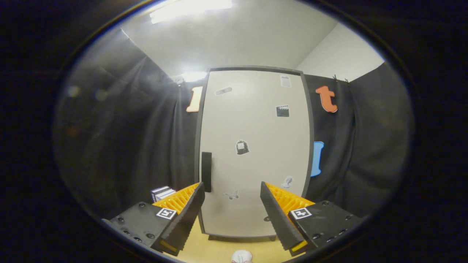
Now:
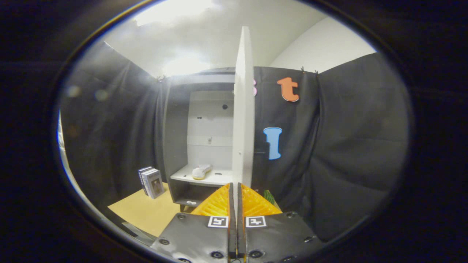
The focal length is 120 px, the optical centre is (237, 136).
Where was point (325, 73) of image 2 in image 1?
[355, 82]
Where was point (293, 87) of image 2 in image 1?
[331, 97]
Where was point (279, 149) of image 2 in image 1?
[320, 165]
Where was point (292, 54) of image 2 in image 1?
[315, 63]
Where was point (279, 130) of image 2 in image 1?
[321, 144]
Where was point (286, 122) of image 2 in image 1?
[327, 135]
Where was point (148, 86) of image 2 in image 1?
[165, 89]
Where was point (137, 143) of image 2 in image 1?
[152, 155]
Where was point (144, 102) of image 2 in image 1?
[160, 107]
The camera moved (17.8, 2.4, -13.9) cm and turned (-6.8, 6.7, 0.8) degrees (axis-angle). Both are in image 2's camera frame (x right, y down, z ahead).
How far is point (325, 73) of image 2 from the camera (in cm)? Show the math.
In image 1: (355, 82)
Lens distortion: too large to triangulate
Depth by eye ≈ 66.9 cm
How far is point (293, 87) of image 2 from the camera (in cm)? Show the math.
In image 1: (331, 97)
Lens distortion: too large to triangulate
Depth by eye ≈ 85.9 cm
